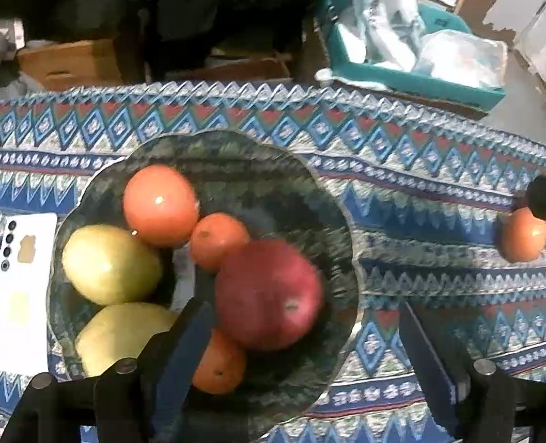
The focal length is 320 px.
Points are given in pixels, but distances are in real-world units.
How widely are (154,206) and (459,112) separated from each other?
1.817 feet

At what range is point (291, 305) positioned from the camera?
0.188m

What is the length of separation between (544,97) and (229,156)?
185.8 centimetres

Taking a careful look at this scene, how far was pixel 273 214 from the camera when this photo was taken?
27.0 cm

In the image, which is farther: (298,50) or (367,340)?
(298,50)

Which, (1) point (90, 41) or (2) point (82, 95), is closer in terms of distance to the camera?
(2) point (82, 95)

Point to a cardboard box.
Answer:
(68, 65)

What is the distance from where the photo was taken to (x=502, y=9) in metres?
1.077

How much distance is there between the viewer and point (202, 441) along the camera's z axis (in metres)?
0.164

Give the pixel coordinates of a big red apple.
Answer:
(269, 294)

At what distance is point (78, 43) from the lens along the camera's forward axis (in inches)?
22.24

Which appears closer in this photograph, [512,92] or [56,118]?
[56,118]

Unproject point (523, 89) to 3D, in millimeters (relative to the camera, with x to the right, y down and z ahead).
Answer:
(1247, -679, 1127)

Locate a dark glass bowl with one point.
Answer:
[337, 211]

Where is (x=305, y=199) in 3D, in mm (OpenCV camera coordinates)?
(25, -17, 244)

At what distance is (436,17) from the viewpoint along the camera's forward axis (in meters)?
0.550

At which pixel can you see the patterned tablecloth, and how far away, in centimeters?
(435, 180), 32.8 centimeters

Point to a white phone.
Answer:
(24, 294)

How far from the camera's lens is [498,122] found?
0.967m

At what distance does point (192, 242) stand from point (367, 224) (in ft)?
0.498

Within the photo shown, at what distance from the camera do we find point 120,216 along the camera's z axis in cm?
24.9

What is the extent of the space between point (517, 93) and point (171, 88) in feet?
5.176
